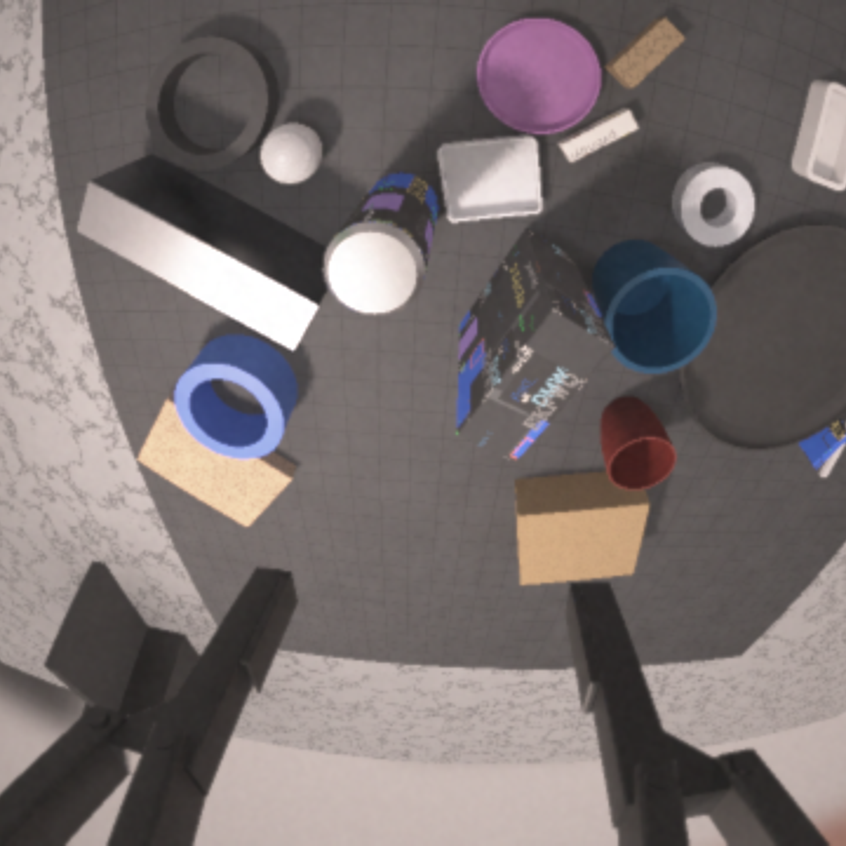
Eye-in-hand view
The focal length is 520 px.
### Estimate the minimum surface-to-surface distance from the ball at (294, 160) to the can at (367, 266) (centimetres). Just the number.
4

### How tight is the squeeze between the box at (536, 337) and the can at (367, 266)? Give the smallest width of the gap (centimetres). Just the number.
6

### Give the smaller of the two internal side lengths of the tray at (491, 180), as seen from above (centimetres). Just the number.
5

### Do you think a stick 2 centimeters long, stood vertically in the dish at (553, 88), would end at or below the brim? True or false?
false

